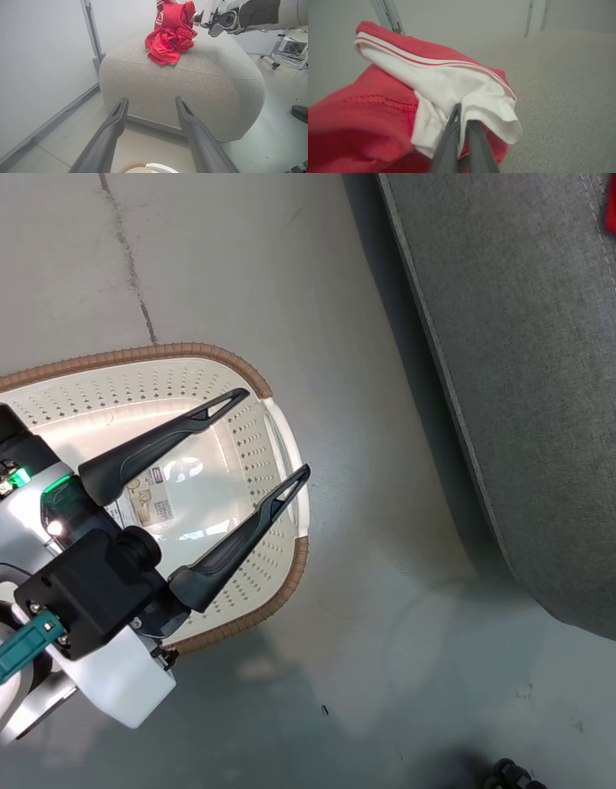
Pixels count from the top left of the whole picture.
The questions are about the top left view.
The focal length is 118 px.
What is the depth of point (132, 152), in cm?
48.5
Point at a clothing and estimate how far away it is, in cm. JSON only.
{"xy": [168, 40], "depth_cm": 34.4}
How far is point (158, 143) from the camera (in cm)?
52.1
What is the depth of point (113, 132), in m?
0.08
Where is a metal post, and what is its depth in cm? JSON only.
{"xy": [92, 31], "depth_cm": 65.2}
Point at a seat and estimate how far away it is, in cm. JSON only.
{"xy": [180, 84], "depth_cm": 34.3}
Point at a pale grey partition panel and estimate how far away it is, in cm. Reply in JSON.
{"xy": [36, 72], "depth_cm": 43.0}
